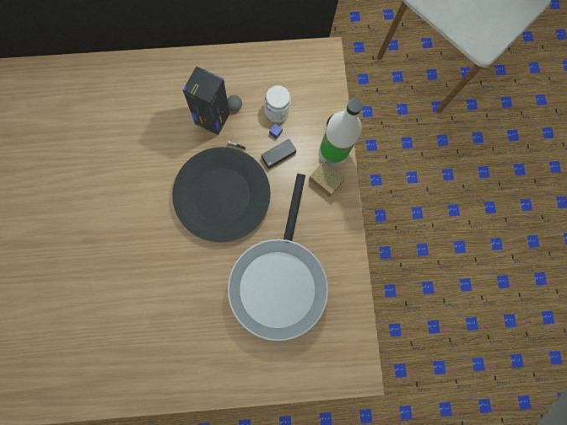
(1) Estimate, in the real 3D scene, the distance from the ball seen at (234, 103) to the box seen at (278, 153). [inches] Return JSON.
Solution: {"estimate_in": 6.9}
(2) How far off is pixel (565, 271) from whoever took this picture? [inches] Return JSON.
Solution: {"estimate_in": 82.6}
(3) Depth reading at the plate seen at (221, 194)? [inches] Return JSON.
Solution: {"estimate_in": 47.0}
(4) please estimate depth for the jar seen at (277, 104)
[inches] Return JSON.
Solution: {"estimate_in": 45.4}
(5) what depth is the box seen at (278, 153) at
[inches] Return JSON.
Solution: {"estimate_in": 47.3}
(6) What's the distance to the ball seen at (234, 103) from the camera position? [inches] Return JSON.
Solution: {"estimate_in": 47.5}
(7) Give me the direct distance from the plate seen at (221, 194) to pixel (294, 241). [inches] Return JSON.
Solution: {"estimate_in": 8.8}
